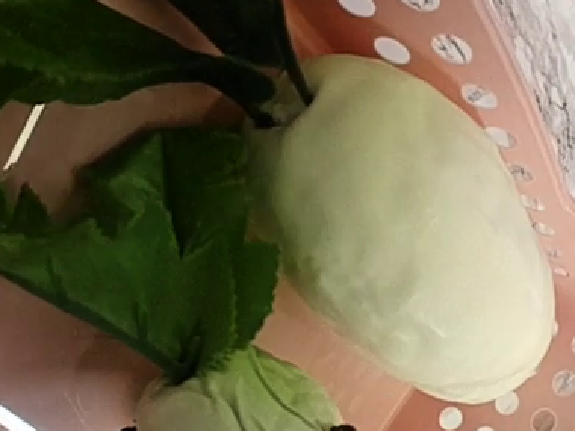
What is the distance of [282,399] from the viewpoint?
84 mm

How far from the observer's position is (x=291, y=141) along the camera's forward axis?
0.088 metres

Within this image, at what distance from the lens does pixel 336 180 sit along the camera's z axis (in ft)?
0.281

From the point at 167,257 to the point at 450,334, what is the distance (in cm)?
5.8

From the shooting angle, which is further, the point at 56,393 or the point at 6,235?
the point at 56,393

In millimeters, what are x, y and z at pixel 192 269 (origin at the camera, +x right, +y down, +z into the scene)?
(-16, 9, 86)

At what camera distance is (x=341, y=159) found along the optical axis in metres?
0.086

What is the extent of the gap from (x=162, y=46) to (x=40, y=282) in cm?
4.4

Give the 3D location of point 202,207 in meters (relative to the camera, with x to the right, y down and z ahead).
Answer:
(-0.015, -0.001, 0.088)

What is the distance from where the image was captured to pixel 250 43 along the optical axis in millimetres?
85

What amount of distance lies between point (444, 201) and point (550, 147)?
0.113 ft

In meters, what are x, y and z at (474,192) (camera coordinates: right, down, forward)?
(0.035, -0.004, 0.092)

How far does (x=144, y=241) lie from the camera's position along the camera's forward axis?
3.32 inches

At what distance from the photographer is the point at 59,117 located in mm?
86

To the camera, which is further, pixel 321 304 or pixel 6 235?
pixel 321 304

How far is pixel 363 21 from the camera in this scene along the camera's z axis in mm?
99

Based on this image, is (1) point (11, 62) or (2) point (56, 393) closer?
(1) point (11, 62)

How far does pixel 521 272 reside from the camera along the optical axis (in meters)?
0.104

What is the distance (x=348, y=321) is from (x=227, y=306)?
0.026m

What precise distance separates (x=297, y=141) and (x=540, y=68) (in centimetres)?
4.7

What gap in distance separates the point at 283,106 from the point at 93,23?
0.118ft
